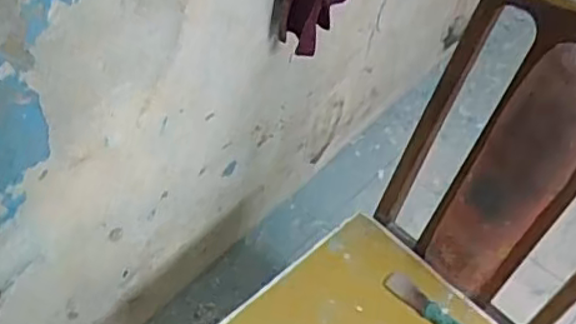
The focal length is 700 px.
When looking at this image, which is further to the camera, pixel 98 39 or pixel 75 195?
pixel 75 195

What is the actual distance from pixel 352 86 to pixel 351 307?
631 mm

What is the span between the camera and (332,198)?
6.006 ft

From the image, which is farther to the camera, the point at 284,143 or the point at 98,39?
the point at 284,143

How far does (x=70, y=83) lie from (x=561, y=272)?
4.688ft

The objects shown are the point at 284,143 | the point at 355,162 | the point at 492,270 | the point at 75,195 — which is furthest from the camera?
the point at 355,162

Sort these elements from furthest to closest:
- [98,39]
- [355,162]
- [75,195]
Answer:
[355,162], [75,195], [98,39]

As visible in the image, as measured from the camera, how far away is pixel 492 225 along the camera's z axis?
44.67 inches

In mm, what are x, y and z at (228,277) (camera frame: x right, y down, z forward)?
(-139, 266, 1599)

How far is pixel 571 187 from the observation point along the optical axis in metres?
1.034

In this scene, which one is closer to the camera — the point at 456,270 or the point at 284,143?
the point at 456,270

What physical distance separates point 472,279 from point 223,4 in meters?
0.624

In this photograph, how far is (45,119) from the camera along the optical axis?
2.884 ft

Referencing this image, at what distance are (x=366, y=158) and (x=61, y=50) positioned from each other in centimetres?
120.7

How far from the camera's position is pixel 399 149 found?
2.018m

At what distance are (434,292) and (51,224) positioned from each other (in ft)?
2.166

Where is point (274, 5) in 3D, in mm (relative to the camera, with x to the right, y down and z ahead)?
(-23, -250, 1122)

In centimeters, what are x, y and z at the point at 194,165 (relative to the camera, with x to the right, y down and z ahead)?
(-17.7, 0.7, 130.9)

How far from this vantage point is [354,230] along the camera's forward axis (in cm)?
126.8

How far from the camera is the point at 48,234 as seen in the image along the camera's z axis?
41.08 inches

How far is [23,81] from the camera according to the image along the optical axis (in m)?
0.809

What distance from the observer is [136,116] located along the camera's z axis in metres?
1.040

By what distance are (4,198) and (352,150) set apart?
1.141 m
